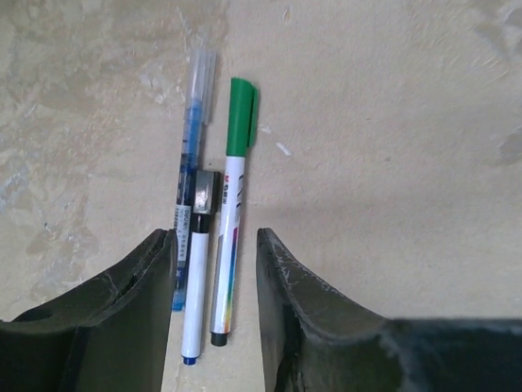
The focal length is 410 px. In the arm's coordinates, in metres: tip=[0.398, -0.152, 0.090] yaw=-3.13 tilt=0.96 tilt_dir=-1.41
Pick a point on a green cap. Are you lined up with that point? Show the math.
Green cap: pixel (244, 106)
Spot straight below the gripper: (251, 227)
Error right in the image ≈ -0.002 m
Error up in the image ≈ 0.064 m
Image right, in the arm's axes = (cos(yaw), sin(yaw)) = (cos(-3.13), sin(-3.13)) = (-1.000, -0.012)
Image up, in the arm's axes = (-sin(yaw), cos(yaw)) = (0.012, -1.000)
Move = error right × image right + error up × image up = -0.002 × (-1.000, -0.012) + 0.064 × (0.012, -1.000) = (0.003, -0.064) m
Goal = tip + move = (0.398, -0.152) + (0.003, -0.064) = (0.401, -0.216) m
Length of the move = √(0.003² + (-0.064)²) = 0.064 m
Lined up (within 0.02 m)? 0.064 ≥ 0.02, so no
